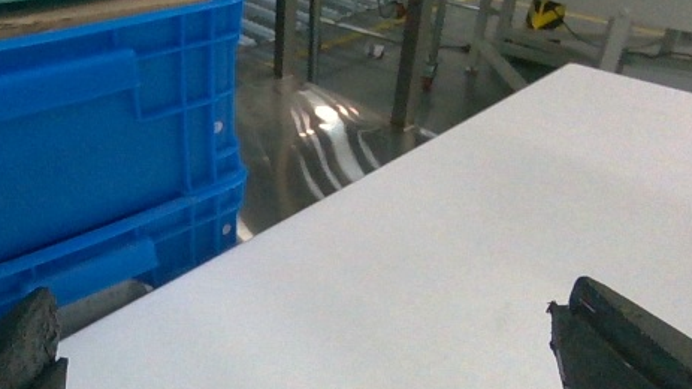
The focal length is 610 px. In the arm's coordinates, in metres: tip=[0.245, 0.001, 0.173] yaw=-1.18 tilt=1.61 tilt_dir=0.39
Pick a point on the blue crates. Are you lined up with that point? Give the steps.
Blue crates: at (24, 162)
Going straight down, the gripper lands: below the image
Gap right in the image ≈ -0.165 m
Gap up in the image ≈ 0.284 m
Image right, in the arm's axes = (cos(yaw), sin(yaw)) = (cos(-1.18), sin(-1.18)) = (0.381, -0.925)
Image up, in the arm's axes = (-sin(yaw), cos(yaw)) = (0.925, 0.381)
Move = gap right × image right + gap up × image up = -0.165 × (0.381, -0.925) + 0.284 × (0.925, 0.381) = (0.200, 0.261) m
Target = tip + move = (0.245, 0.001) + (0.200, 0.261) = (0.445, 0.262) m
Length of the move = √(0.200² + 0.261²) = 0.329 m
Lined up (within 0.02 m)? 0.329 ≥ 0.02, so no
